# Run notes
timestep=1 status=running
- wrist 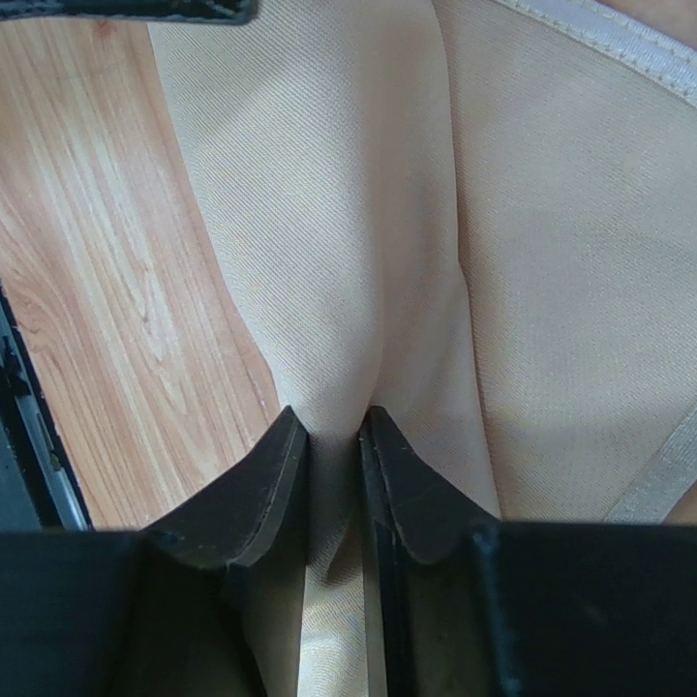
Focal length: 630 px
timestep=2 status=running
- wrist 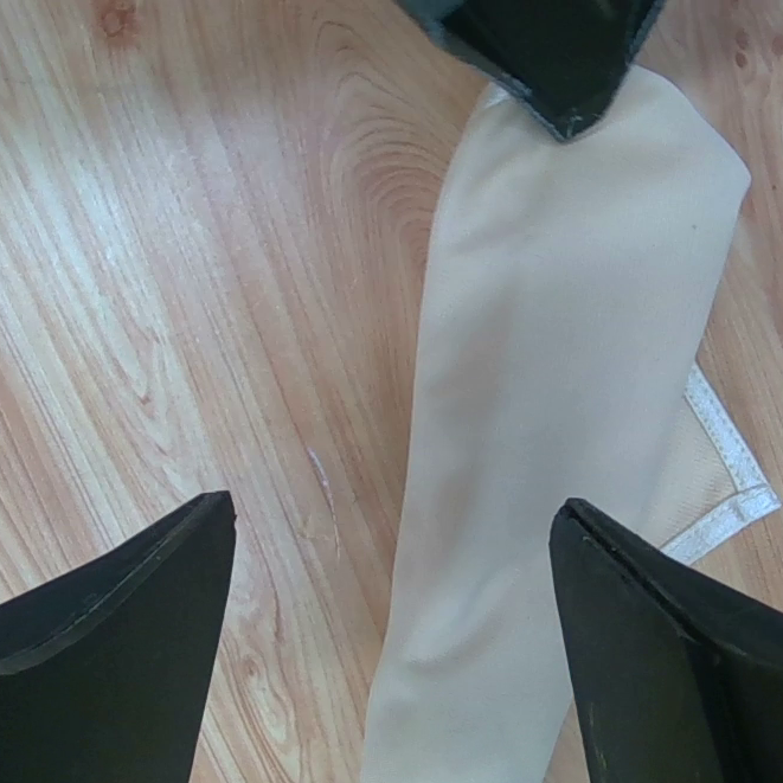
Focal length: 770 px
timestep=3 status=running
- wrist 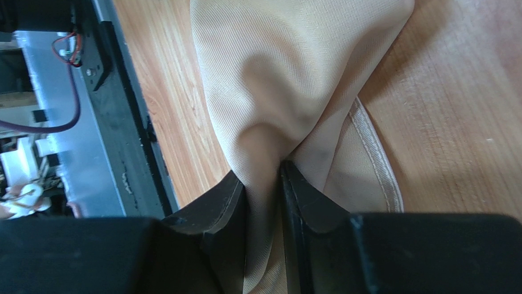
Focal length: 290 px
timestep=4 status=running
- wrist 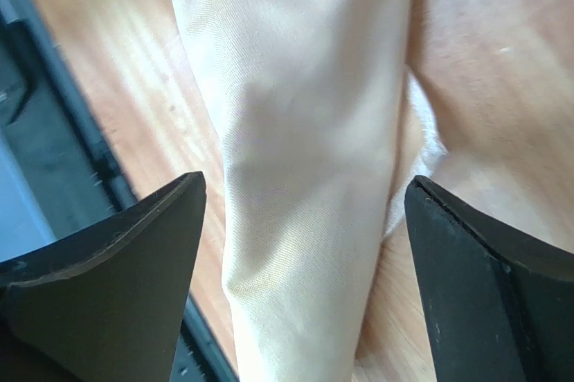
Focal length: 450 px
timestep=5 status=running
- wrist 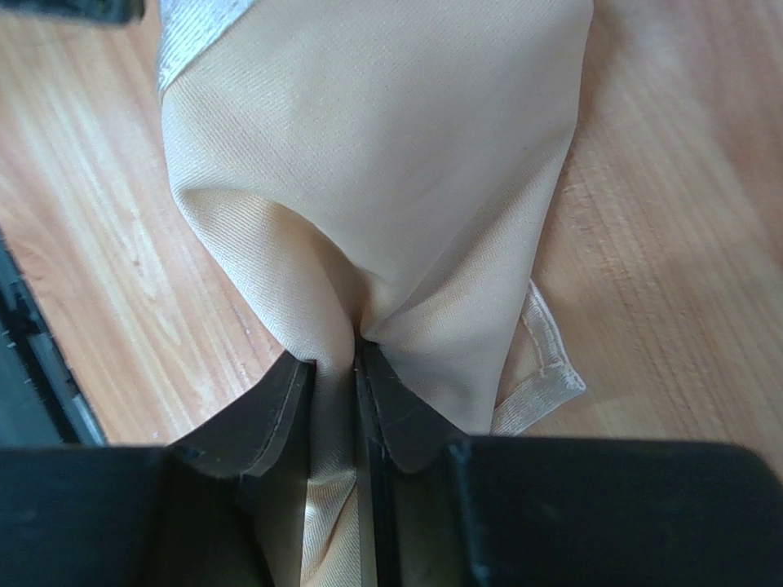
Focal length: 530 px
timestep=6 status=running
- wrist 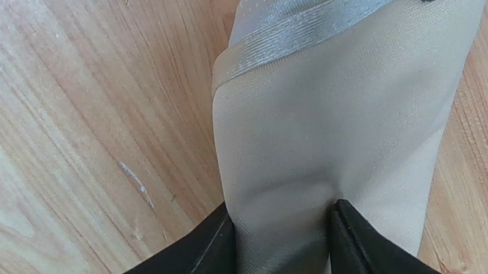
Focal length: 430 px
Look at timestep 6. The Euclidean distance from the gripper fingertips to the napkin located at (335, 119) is 37 mm.
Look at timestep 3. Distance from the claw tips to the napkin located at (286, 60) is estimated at 66 mm.
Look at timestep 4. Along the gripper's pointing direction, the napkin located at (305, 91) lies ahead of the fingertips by 39 mm.
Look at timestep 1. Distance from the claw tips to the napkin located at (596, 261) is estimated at 68 mm.
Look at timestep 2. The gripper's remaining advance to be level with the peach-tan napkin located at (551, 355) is 61 mm.
